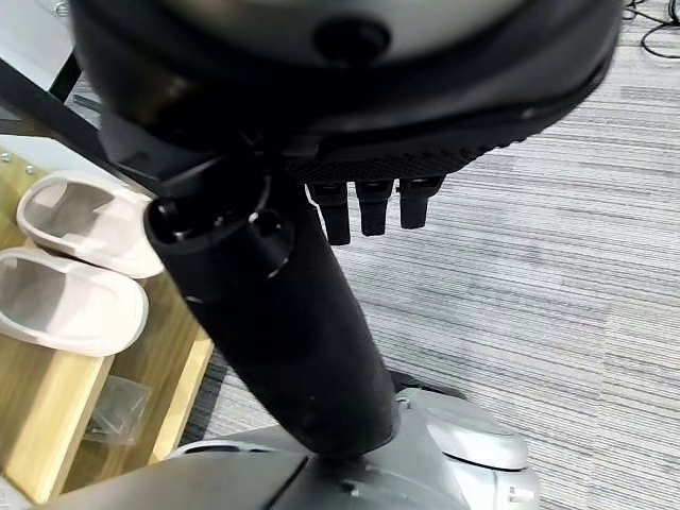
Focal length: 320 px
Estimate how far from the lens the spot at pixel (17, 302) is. Depth: 363 mm.
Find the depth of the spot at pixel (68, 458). About 352 mm.
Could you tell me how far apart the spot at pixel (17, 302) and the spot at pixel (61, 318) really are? Approximately 59 mm.
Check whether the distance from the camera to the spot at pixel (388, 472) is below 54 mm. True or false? false
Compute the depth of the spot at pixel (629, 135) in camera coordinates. I'd estimate 576 mm.
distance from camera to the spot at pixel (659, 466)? Estimated at 437 mm.
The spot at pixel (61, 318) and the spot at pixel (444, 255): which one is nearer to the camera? The nearer one is the spot at pixel (61, 318).
